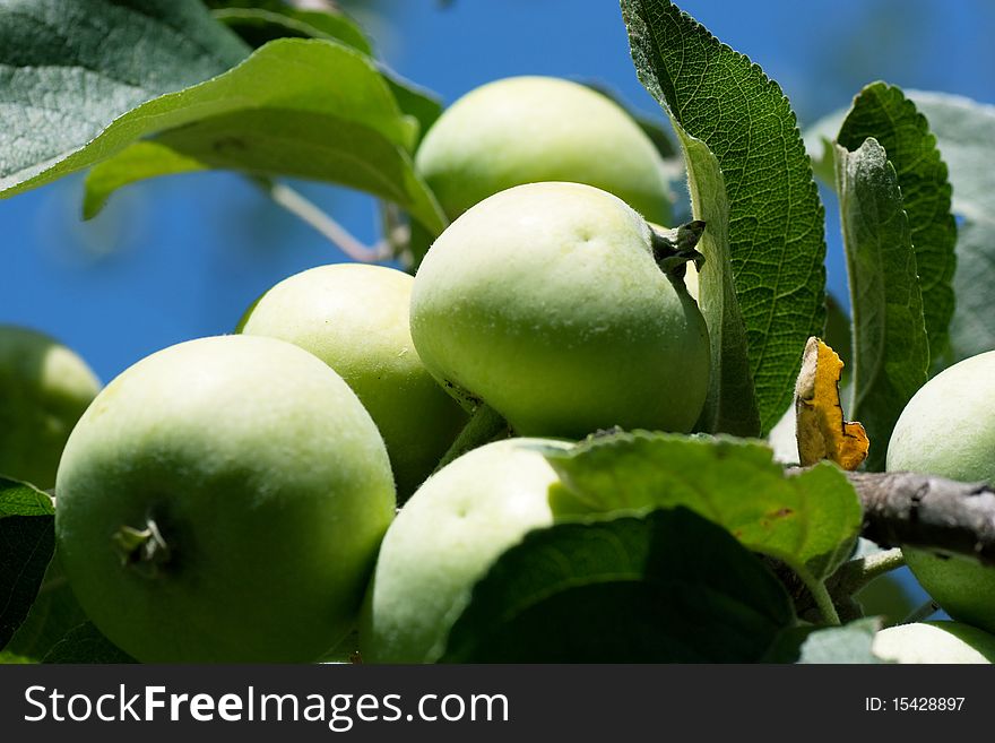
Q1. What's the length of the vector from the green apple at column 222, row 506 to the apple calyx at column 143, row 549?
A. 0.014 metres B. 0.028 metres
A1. A

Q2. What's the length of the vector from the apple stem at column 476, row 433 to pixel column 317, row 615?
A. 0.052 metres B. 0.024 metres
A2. A

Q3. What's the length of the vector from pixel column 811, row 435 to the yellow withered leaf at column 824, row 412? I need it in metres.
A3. 0.005 metres.

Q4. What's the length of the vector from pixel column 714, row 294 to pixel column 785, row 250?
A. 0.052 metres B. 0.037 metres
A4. B

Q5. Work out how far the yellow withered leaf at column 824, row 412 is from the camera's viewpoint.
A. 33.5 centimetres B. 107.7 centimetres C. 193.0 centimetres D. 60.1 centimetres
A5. A

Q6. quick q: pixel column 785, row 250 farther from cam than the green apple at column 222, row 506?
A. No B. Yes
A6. B

